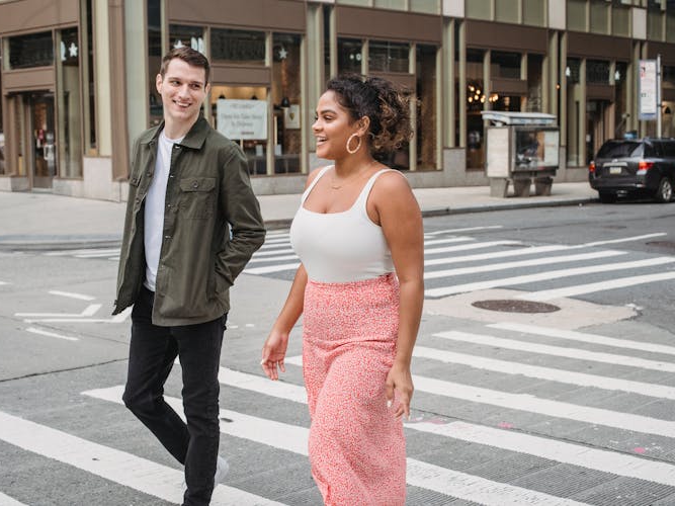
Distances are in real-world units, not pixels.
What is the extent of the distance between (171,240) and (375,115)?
46.6 inches

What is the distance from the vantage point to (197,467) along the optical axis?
4498 millimetres

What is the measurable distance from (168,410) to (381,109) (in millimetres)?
1886

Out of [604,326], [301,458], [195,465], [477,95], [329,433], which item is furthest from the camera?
[477,95]

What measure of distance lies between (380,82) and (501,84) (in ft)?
104

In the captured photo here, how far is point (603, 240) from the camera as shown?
17735 mm

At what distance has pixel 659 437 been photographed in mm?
6034

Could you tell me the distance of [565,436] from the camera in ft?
19.9

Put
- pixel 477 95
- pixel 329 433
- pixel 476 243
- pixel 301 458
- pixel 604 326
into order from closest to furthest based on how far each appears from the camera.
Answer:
1. pixel 329 433
2. pixel 301 458
3. pixel 604 326
4. pixel 476 243
5. pixel 477 95

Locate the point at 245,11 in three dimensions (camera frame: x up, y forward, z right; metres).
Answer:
(6.43, 27.32, -2.45)

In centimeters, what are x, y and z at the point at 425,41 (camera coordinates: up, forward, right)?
(659, 3207, 275)

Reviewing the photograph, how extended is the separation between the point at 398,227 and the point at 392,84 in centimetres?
59

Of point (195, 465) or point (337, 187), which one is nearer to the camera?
point (337, 187)

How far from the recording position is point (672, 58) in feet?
139

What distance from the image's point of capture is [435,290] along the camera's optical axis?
1202 cm

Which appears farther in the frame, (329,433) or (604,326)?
(604,326)

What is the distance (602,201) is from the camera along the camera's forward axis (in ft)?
92.2

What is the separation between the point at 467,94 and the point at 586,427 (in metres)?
28.1

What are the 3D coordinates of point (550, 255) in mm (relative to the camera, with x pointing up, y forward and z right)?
(-38, 15542, 3216)

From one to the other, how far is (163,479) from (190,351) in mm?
1104

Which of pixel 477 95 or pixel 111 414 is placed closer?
pixel 111 414

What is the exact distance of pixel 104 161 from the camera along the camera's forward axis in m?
25.8

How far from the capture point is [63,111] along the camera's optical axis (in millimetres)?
27163
